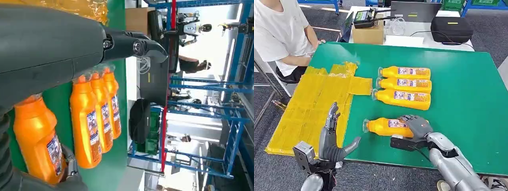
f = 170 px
Need depth of the spot at (21, 115) from the camera. (Unit: mm) Roughly is fine.
About 264 millimetres.

Need depth of the spot at (18, 149) from the camera. (Unit: mm) Roughly is fine.
About 313 millimetres.

Need depth of the spot at (27, 115) from the camera. (Unit: mm) Roughly is fine.
About 265 millimetres.

Need depth of the spot at (170, 50) from the camera. (Unit: mm) Roughly is fine.
About 1966 millimetres.

Need depth of the spot at (68, 8) from the camera. (Unit: mm) Roughly is fine.
About 422 millimetres.

Need depth of the spot at (77, 96) from the camera. (Unit: mm) Roughly is fine.
About 440 millimetres.

